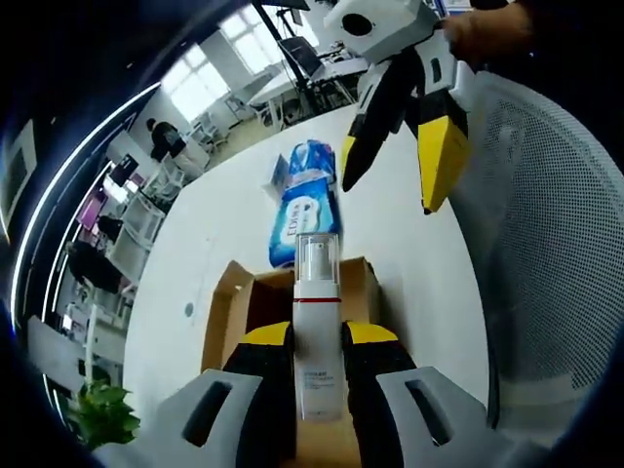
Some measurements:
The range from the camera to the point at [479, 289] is twenty-two centimetres.
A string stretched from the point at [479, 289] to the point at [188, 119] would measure six hundred fourteen centimetres.
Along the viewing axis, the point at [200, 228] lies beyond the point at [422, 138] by fifty-three centimetres.
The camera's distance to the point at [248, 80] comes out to three hundred sixty-four centimetres.
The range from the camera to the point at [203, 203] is seventy-one centimetres.
